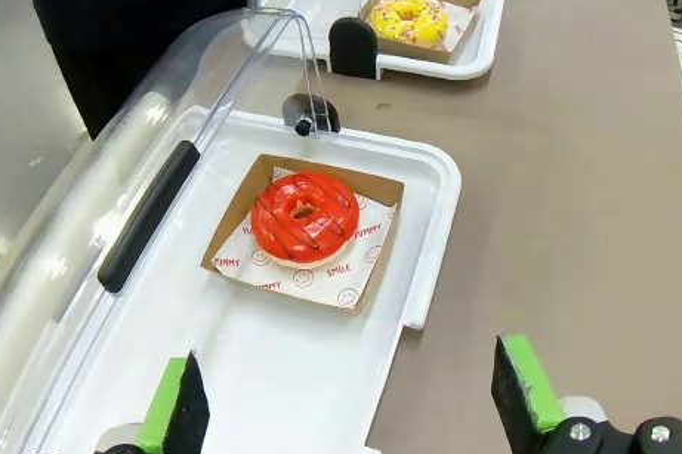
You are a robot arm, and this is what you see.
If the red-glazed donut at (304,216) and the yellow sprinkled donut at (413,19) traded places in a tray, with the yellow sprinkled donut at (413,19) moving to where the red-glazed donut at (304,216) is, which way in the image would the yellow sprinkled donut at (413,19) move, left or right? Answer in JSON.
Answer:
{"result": "left"}
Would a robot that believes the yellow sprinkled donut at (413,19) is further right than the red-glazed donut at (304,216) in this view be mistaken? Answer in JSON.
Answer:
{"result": "no"}
